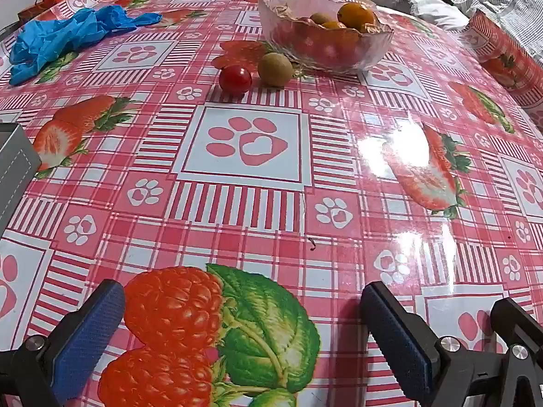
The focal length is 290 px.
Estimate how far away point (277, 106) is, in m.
0.190
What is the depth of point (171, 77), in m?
0.215
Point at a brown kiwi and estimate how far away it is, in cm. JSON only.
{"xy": [276, 69], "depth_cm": 19.2}
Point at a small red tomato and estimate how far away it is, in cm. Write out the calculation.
Location: (235, 80)
Edges: (218, 80), (253, 80)
Apparent span = 253 - 218 = 35 px
True span ≈ 2.4 cm
Distance = focal length × true span / apparent span = 290 × 2.4 / 35 = 19.9 cm
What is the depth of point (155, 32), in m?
0.287
